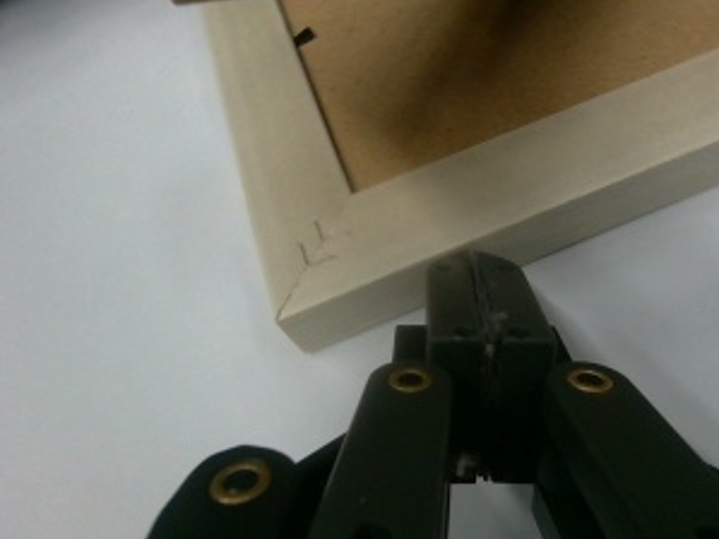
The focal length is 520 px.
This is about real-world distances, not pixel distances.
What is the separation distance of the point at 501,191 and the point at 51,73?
0.609 ft

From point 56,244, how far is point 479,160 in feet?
0.412

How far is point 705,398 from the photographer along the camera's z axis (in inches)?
3.84

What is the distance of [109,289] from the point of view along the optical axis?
0.494ft

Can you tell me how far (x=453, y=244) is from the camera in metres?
0.098

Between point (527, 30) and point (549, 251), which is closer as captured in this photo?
point (549, 251)

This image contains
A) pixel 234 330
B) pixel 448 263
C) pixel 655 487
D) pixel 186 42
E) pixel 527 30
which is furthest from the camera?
pixel 186 42

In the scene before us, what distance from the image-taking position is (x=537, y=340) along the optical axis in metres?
0.072

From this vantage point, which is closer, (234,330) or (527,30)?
(234,330)

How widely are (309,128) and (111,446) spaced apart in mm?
92

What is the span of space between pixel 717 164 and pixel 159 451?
5.46 inches

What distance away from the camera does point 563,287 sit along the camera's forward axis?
0.116 m

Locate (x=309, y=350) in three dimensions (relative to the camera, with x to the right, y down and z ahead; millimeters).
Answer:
(-10, 17, 111)

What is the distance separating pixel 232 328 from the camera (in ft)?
0.444

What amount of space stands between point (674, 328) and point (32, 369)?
0.158 metres

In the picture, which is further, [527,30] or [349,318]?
[527,30]

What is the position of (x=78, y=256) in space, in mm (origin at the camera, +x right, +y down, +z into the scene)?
(-79, -4, 158)

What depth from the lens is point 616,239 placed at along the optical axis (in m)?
0.120

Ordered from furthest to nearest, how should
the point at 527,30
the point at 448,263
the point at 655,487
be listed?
1. the point at 527,30
2. the point at 448,263
3. the point at 655,487

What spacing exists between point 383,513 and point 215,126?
15.1cm

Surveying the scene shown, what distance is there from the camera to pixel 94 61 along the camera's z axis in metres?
0.205

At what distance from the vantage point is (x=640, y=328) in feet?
0.355

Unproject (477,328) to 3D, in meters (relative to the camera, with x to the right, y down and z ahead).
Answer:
(0.018, 0.009, 0.076)
